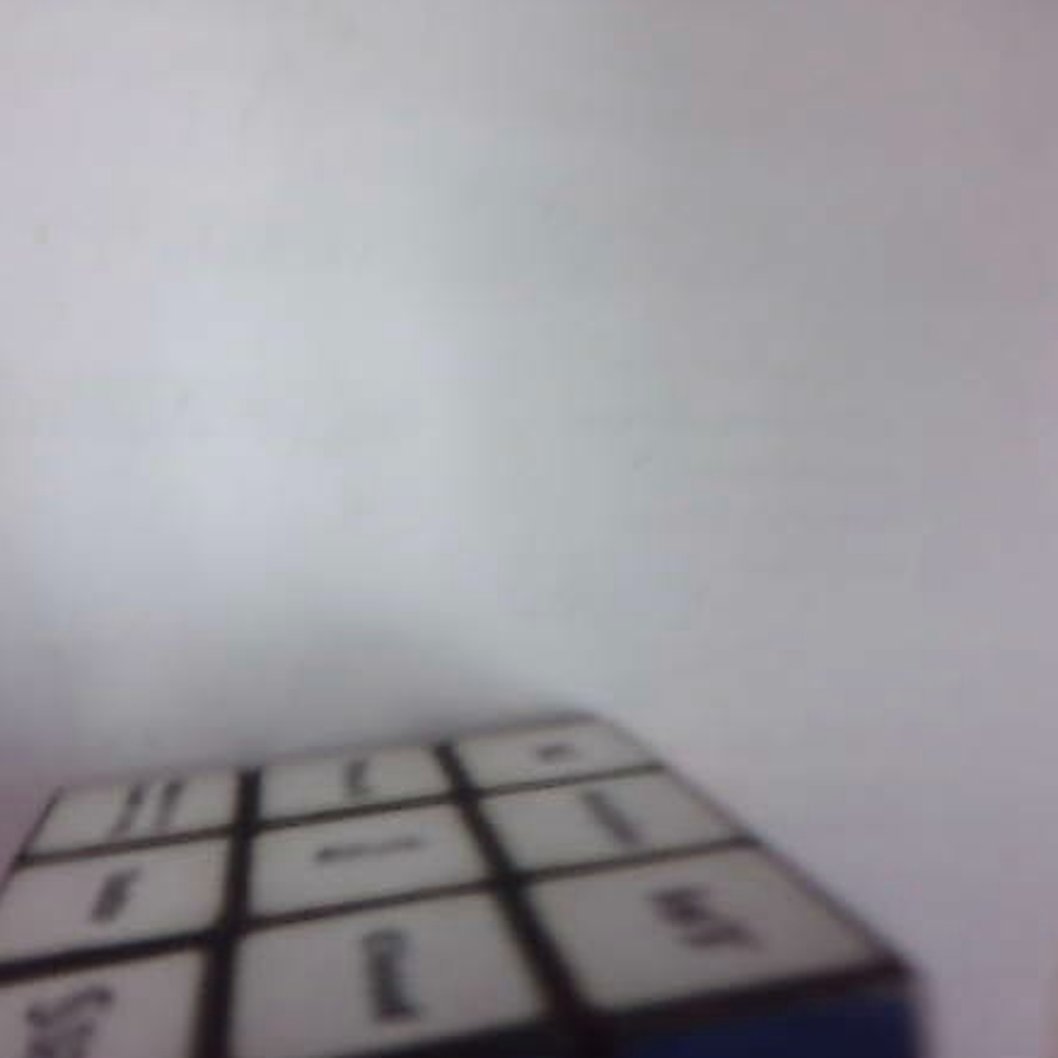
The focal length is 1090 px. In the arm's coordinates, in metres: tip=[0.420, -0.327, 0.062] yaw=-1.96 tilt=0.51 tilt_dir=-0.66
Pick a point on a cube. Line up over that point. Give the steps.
Cube: pixel (397, 931)
Where the gripper would land: (323, 916)
Gap right in the image ≈ 0.001 m
Gap up in the image ≈ 0.016 m
Image right, in the arm's axes = (cos(yaw), sin(yaw)) = (cos(-1.96), sin(-1.96)) = (-0.379, -0.925)
Image up, in the arm's axes = (-sin(yaw), cos(yaw)) = (0.925, -0.379)
Move = gap right × image right + gap up × image up = 0.001 × (-0.379, -0.925) + 0.016 × (0.925, -0.379) = (0.014, -0.007) m
Target = tip + move = (0.420, -0.327) + (0.014, -0.007) = (0.434, -0.334) m
Length of the move = √(0.014² + (-0.007)²) = 0.016 m
Lined up before moving (within 0.02 m)? 0.016 < 0.02, so yes
